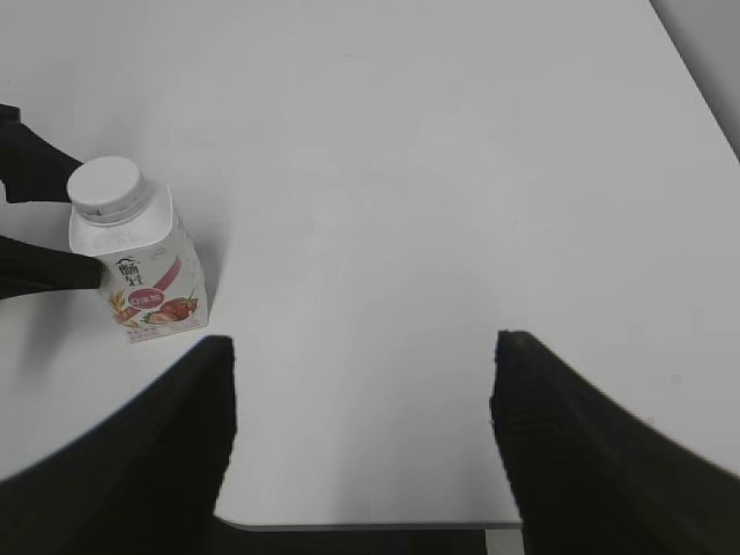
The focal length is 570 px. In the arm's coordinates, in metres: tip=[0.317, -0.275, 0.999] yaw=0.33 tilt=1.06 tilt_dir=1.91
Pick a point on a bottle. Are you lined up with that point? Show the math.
Bottle: pixel (140, 272)
Where the gripper would land if it went straight down: below the picture
Gap right in the picture ≈ -0.129 m
Gap up in the picture ≈ 0.137 m
Picture right, in the arm's axes = (cos(yaw), sin(yaw)) = (cos(0.33), sin(0.33)) = (0.946, 0.324)
Picture up, in the arm's axes = (-sin(yaw), cos(yaw)) = (-0.324, 0.946)
Move = gap right * picture right + gap up * picture up = -0.129 * (0.946, 0.324) + 0.137 * (-0.324, 0.946) = (-0.166, 0.088) m
Goal = tip + move = (0.317, -0.275) + (-0.166, 0.088) = (0.151, -0.187) m
Distance to move = sqrt((-0.166)^2 + 0.088^2) = 0.188 m
Lined up (within 0.02 m)? 0.188 >= 0.02, so no
